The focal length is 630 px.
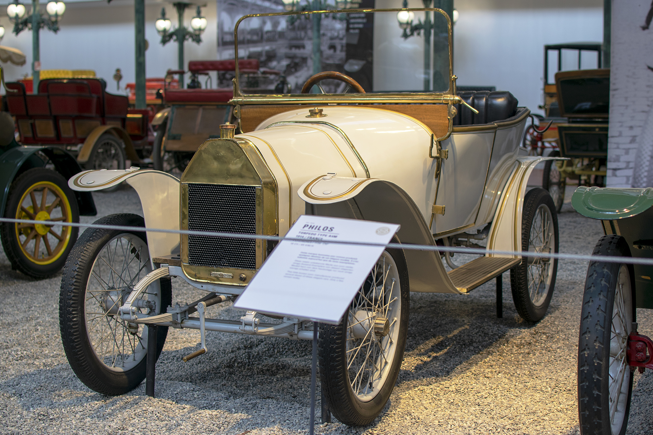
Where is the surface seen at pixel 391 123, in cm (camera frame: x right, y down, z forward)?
(29, -42, 282)

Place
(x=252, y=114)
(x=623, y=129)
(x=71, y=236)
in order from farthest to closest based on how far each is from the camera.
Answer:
(x=623, y=129), (x=71, y=236), (x=252, y=114)

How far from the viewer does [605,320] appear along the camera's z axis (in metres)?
1.73

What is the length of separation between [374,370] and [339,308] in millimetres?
727

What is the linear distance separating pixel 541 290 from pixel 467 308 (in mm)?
444

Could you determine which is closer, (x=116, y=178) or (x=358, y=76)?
(x=116, y=178)

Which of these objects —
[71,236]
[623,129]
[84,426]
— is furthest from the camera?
[623,129]

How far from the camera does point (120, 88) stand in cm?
2006

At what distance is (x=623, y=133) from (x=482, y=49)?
33.4 ft

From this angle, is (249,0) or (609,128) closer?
(609,128)

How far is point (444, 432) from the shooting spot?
2.20 m

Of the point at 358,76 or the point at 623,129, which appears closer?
the point at 623,129

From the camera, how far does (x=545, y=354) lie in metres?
3.01

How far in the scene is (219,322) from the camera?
2261mm

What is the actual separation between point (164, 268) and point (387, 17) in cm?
1345

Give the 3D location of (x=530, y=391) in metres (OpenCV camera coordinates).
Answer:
(0.83, 0.71, 2.56)

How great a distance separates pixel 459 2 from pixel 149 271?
1453cm

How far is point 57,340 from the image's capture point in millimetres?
3257

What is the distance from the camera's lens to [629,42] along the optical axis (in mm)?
5632

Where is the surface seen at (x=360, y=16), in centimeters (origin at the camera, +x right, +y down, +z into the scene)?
(80, -476, 1499)

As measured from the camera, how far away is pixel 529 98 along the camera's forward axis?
603 inches

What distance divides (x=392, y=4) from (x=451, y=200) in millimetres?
13352

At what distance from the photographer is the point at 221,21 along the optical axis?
1814 centimetres
